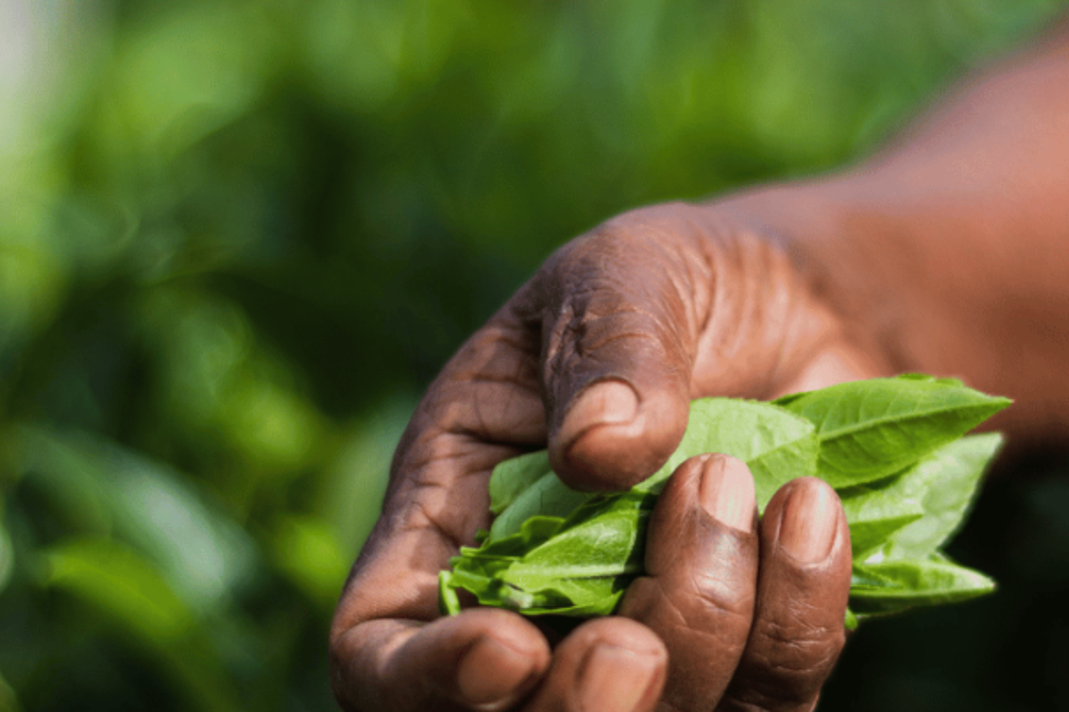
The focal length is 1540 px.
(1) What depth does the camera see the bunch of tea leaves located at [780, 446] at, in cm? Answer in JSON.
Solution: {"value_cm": 26.6}
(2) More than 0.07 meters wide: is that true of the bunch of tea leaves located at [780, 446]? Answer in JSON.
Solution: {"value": false}
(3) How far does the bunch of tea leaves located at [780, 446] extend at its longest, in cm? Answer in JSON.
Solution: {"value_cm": 9.5}
